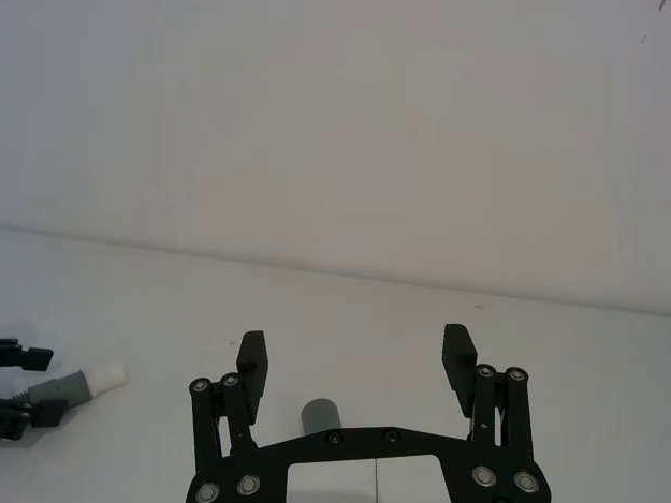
How far does the camera sit from pixel x=315, y=65 (inches)? Leave out the unit.

16.7

Depth of pixel x=333, y=141 from the viewer (inches)? Leave out the unit.

18.1

Determine whether pixel x=325, y=97 is positioned at a distance of less than 10 inches from the camera.

no

Please tell me the depth of pixel x=344, y=228 as seen from the camera. Report lengths in inches. Leave out the unit.

20.1

